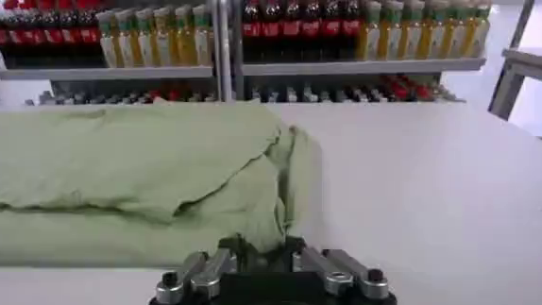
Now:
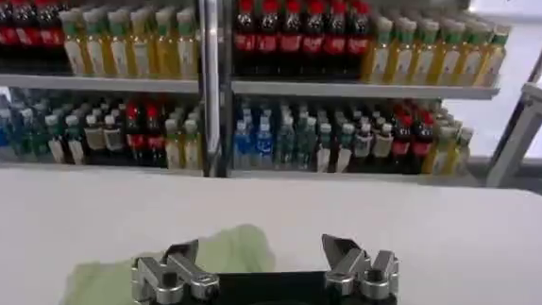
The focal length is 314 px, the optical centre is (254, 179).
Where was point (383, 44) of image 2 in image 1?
[375, 24]
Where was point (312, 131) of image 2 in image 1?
hidden
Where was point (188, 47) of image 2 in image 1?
[203, 37]
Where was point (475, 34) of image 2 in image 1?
[459, 9]
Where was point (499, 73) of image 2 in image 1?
[484, 44]
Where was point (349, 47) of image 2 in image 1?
[343, 28]
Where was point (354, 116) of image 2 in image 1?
[354, 93]
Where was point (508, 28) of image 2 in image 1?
[488, 3]
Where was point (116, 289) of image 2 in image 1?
[152, 147]
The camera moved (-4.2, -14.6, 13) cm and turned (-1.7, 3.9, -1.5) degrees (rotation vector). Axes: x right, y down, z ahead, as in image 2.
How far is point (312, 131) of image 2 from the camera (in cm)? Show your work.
Same point in image 1: hidden, so can't triangulate
Estimated depth ≈ 111.2 cm
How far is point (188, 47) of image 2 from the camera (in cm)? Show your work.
Same point in image 1: (203, 37)
Lens distortion: small
Without the rotation = (203, 37) rotated by (1.7, -3.9, 1.5) degrees = (184, 22)
Disparity in y = 22 - 47 = -25 px
Pixels from centre = 22 - 179 = -157 px
Depth = (focal length × move down - pixels from centre × move ahead) / disparity = (314 × (-14.6) - (-157) × 13) / (-25) = (-4584.4 - (-2041)) / (-25) = -2543.4 / (-25) = 101.7 cm
